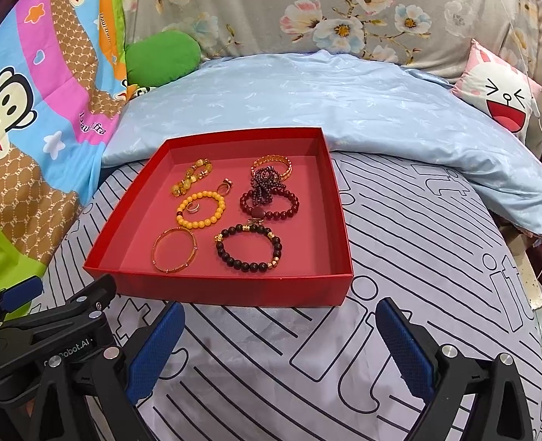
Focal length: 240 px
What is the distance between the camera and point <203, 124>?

Maybe 396 mm.

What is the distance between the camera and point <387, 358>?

Maybe 149 mm.

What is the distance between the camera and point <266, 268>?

Maybe 214 mm.

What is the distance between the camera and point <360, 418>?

Maybe 118 mm.

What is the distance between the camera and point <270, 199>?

Maybe 280 mm.

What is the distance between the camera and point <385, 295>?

Maybe 188 mm.

